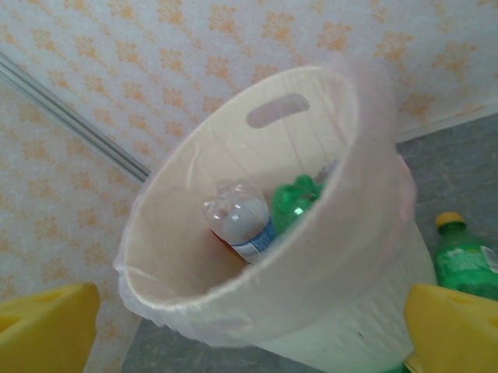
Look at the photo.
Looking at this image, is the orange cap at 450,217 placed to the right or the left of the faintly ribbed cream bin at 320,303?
right

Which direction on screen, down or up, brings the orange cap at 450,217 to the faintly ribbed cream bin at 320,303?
down

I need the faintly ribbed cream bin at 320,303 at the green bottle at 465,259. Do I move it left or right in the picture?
right

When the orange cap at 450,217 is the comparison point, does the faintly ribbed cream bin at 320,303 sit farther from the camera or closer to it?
closer

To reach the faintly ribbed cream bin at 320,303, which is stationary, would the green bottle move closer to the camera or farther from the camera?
closer

